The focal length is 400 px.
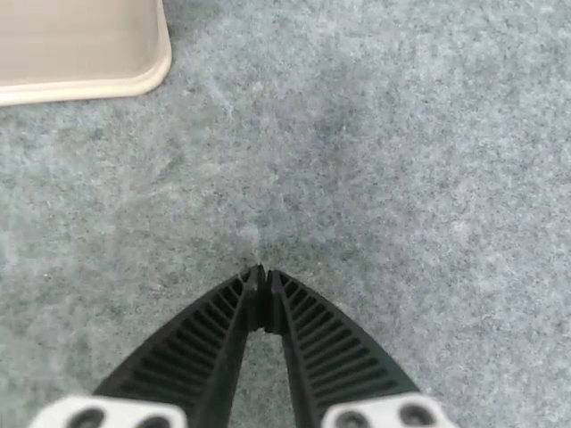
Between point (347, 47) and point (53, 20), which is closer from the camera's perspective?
point (53, 20)

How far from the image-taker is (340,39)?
0.174 metres

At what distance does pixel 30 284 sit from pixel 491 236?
0.171 meters

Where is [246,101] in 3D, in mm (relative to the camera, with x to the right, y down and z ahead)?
(-13, -42, 159)

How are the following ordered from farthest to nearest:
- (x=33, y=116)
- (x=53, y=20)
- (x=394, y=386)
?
1. (x=33, y=116)
2. (x=53, y=20)
3. (x=394, y=386)

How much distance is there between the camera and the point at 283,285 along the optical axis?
12.1 cm

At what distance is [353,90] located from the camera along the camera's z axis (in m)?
0.169

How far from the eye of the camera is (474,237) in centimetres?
16.5

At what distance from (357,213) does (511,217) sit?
6.8 cm

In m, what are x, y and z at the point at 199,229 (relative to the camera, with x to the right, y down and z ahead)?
(-0.029, 0.007, 0.145)

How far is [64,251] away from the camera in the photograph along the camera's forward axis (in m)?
0.135

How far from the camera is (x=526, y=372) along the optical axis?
157mm

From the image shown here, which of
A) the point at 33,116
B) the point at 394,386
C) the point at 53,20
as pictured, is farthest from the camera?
the point at 33,116

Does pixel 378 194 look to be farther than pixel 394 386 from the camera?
Yes

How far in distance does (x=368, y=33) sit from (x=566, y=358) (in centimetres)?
15.7

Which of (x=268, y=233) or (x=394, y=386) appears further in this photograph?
(x=268, y=233)

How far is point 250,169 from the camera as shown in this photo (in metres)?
0.153

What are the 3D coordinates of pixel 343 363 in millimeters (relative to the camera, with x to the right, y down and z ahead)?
(14, 33, 88)

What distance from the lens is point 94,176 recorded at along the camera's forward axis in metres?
0.142

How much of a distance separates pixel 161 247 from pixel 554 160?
0.563ft

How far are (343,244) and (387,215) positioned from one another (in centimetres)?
2.2

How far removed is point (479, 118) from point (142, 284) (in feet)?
0.507

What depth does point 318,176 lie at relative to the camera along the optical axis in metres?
0.158
